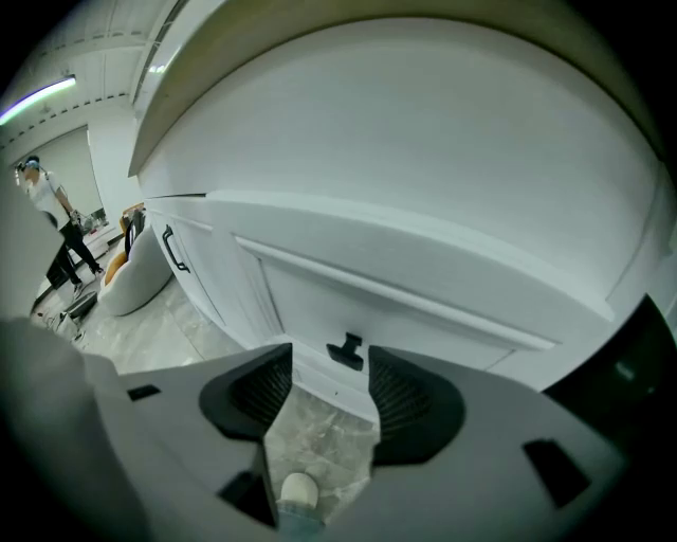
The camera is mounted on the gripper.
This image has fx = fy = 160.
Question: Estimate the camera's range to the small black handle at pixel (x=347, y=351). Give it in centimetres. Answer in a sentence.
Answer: It's 11.7 cm away.

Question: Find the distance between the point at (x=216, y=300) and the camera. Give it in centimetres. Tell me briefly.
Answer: 30.0 cm.

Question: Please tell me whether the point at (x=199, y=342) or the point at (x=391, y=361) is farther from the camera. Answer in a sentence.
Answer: The point at (x=199, y=342) is farther.

